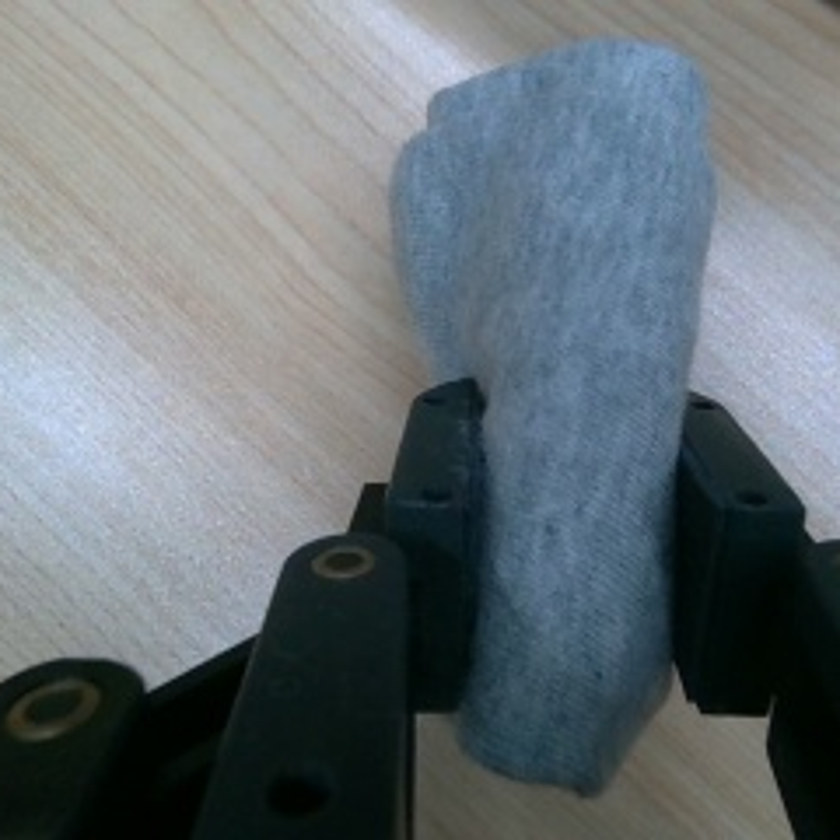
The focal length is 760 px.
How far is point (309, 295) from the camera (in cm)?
13.1
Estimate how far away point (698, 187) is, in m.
0.085
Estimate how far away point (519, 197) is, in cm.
8.4
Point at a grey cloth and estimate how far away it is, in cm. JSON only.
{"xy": [554, 194], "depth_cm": 8.2}
